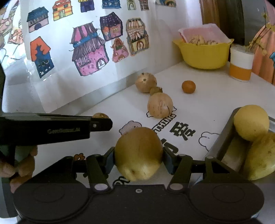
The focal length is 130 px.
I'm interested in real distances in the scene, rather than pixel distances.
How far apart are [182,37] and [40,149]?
48.5cm

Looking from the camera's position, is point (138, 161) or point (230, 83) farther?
point (230, 83)

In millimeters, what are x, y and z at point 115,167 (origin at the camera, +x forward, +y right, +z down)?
(160, -31, 64)

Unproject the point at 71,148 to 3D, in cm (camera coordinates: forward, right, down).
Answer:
(20.0, -11.8, 5.1)

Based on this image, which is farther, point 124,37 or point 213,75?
point 213,75

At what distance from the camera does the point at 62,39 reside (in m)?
0.18

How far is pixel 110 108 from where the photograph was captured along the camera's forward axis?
0.28 metres

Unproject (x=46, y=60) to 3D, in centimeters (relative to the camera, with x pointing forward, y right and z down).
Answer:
(18.1, -18.0, -11.3)

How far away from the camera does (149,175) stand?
0.11 metres

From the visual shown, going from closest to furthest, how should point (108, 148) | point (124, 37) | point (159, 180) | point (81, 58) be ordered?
1. point (159, 180)
2. point (108, 148)
3. point (81, 58)
4. point (124, 37)

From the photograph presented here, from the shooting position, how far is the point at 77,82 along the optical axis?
0.24 m

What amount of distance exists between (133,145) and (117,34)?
0.851 ft

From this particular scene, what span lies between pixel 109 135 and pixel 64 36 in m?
0.21

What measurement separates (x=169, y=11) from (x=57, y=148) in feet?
1.71

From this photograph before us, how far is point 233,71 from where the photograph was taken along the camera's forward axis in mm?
292

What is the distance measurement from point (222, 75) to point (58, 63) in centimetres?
44.0

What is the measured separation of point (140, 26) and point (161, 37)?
10.1 cm

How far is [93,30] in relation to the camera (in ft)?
0.68

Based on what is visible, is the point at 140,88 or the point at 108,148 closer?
the point at 108,148

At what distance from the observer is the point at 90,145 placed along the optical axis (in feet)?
0.66

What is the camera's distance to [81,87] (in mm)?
251

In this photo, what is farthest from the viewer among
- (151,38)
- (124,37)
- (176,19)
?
(176,19)

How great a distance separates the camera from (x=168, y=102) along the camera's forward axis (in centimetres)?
21.0
